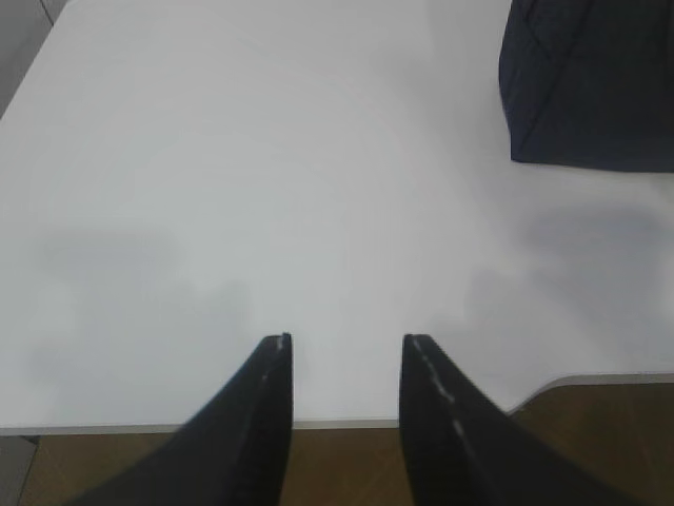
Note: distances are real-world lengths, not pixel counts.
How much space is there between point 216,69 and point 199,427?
446 mm

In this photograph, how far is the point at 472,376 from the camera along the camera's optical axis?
30.1 centimetres

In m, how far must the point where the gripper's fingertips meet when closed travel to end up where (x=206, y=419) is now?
0.040

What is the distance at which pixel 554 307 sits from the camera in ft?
1.069

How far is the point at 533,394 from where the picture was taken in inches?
11.62

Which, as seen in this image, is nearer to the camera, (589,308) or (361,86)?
(589,308)

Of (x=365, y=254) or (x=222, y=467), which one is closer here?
(x=222, y=467)

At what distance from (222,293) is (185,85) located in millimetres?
224

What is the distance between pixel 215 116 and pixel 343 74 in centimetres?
12.2

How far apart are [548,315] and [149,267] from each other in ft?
0.857

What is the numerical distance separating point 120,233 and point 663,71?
1.194 ft

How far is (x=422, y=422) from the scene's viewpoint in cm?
10.8

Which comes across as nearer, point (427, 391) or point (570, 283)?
point (427, 391)

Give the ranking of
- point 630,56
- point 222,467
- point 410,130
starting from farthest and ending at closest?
point 410,130, point 630,56, point 222,467

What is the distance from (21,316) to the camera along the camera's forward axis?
33.2cm

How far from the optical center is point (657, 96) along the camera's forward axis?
32.3 centimetres

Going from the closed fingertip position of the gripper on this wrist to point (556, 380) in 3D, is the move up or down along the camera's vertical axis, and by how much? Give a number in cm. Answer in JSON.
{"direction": "down", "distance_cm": 4.7}

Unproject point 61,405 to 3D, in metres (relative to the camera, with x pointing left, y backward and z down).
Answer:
(0.157, -0.298, 0.096)

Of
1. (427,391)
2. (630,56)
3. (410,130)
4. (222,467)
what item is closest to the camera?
(222,467)

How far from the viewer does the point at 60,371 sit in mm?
309

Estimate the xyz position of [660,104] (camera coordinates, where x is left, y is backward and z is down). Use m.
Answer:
(-0.203, -0.328, -0.083)

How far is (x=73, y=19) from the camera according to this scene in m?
0.540

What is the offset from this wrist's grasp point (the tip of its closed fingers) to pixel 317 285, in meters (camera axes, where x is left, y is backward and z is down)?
(0.016, -0.221, -0.003)

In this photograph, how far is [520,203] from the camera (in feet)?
1.234

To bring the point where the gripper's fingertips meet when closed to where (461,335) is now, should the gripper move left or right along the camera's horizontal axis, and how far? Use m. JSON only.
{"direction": "right", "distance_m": 0.073}

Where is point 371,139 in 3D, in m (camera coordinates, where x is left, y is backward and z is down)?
(-0.028, -0.421, -0.079)

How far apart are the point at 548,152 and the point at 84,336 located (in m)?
0.335
